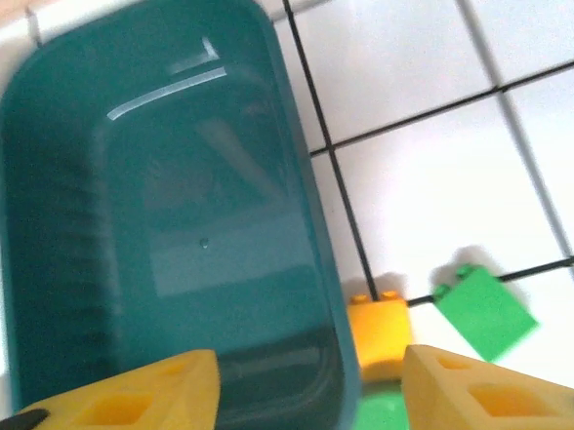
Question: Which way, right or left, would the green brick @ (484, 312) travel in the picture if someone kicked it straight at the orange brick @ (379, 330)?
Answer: left

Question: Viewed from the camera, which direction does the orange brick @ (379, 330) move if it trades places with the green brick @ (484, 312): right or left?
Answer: right

